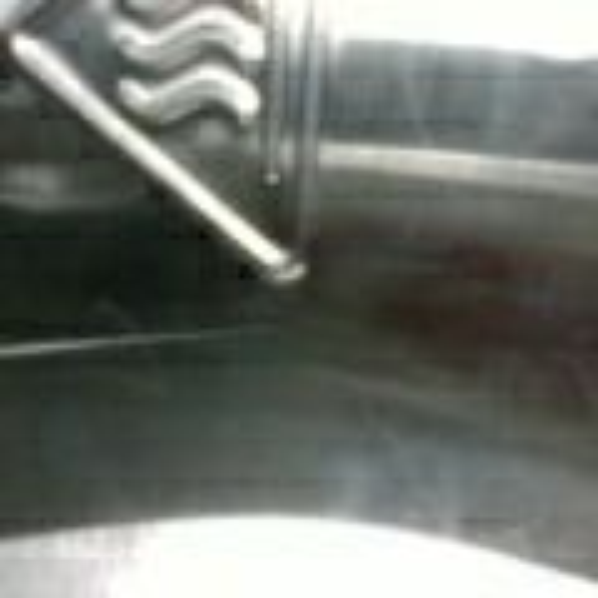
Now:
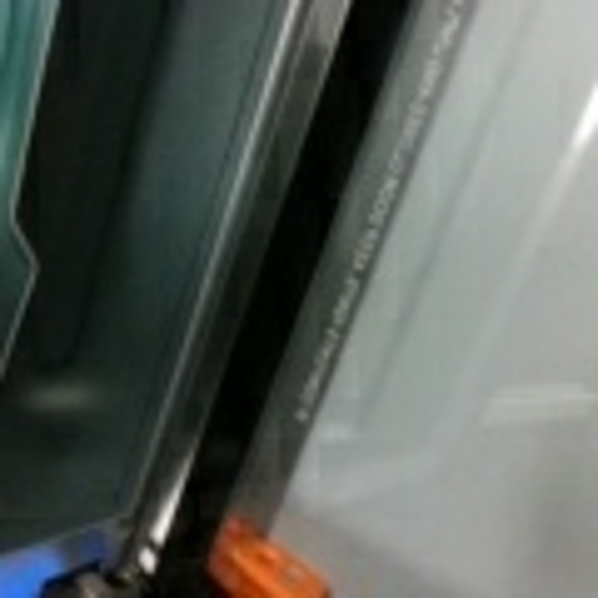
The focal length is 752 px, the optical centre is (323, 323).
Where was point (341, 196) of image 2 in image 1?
out of view
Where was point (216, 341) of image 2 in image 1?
out of view
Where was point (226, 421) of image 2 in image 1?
out of view
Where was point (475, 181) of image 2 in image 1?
out of view
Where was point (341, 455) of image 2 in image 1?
out of view
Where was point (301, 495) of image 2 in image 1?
out of view
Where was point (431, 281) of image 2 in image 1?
out of view
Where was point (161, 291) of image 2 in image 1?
out of view
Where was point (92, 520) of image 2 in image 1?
out of view
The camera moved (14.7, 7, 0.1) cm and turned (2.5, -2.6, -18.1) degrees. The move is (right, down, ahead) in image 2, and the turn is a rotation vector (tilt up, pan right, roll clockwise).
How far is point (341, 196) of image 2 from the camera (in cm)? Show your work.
Match in image 1: out of view, so can't triangulate
Estimated depth ~ 20.2 cm
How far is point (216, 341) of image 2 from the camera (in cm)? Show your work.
Match in image 1: out of view, so can't triangulate
Estimated depth ~ 22.4 cm
